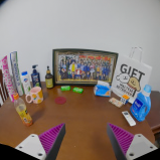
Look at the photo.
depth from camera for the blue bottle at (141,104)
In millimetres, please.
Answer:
450 mm
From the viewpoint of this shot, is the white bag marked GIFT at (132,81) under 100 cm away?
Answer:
yes
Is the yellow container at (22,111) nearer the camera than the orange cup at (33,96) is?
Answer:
yes
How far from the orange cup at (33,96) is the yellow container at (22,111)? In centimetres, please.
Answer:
20.9 cm
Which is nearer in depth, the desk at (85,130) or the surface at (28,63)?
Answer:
the desk at (85,130)
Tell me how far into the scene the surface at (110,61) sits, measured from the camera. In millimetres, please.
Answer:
824 mm
